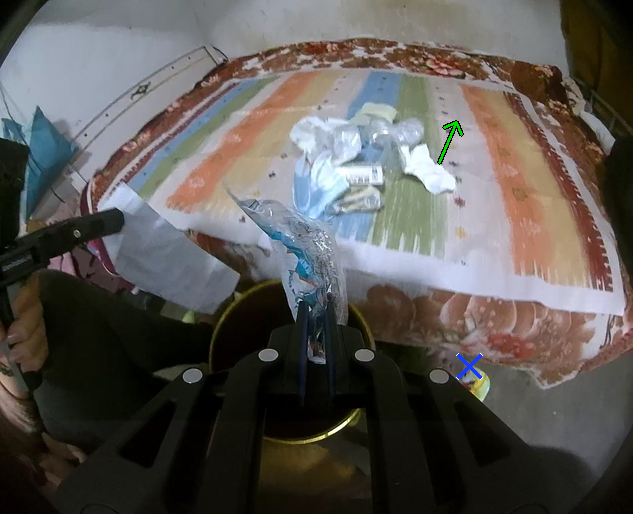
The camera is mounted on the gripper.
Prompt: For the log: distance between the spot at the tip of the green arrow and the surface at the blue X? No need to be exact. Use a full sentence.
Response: distance from the spot at the tip of the green arrow to the surface at the blue X is roughly 60 cm

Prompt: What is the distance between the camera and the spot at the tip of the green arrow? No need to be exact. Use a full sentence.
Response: From the viewpoint of this photo, the spot at the tip of the green arrow is 47 cm away.

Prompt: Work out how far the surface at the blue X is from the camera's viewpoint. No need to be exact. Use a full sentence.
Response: The surface at the blue X sits 44 cm from the camera.

